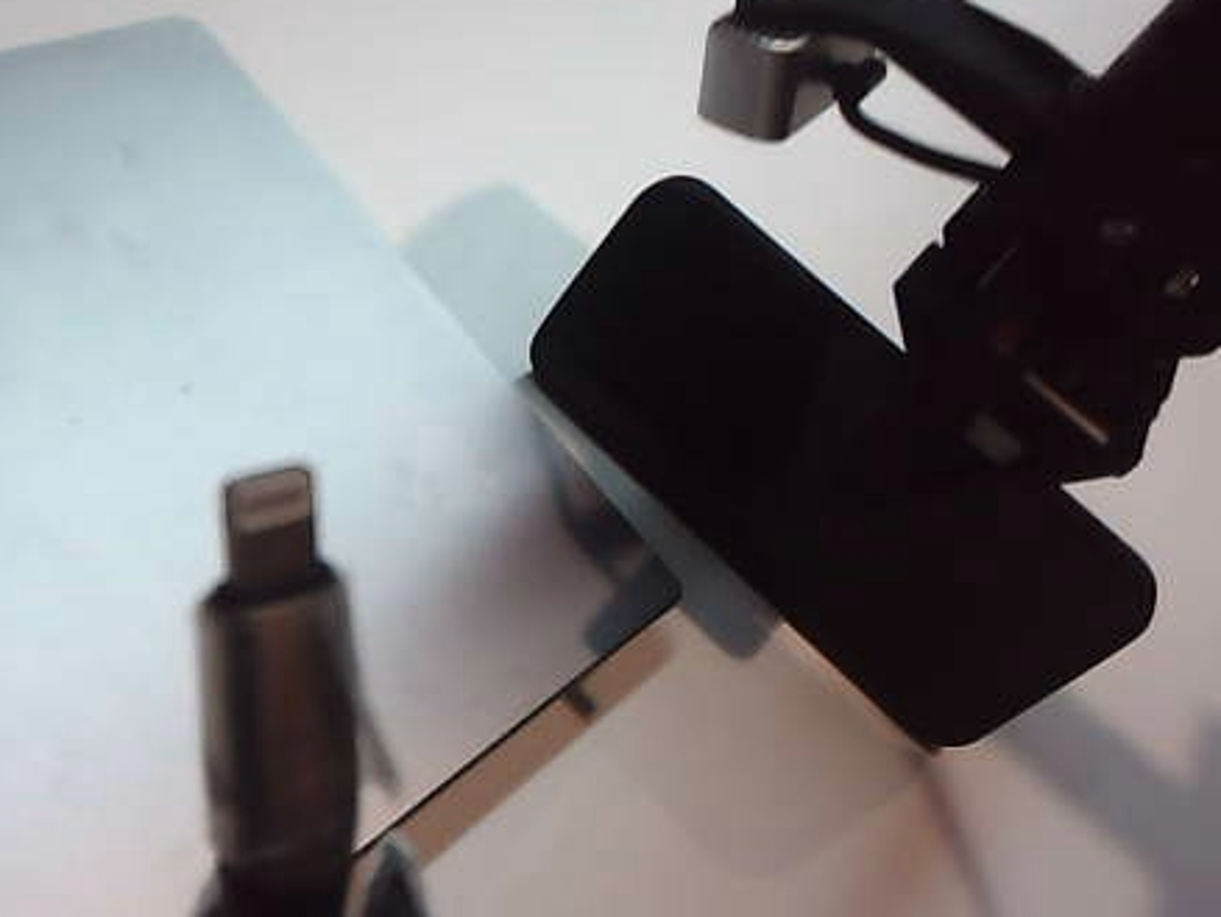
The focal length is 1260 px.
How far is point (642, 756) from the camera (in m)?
0.315
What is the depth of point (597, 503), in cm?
33.4
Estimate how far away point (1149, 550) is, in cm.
43.5
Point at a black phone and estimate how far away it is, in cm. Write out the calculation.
Position in the image: (960, 589)
Edges: (586, 265), (1066, 682)
Size in pixels = sqrt((1066 - 586)^2 + (682 - 265)^2) = 636 px
Real size: about 16.3 cm
Depth = focal length * real size / size in pixels = 1260 * 16.3 / 636 = 32.3 cm
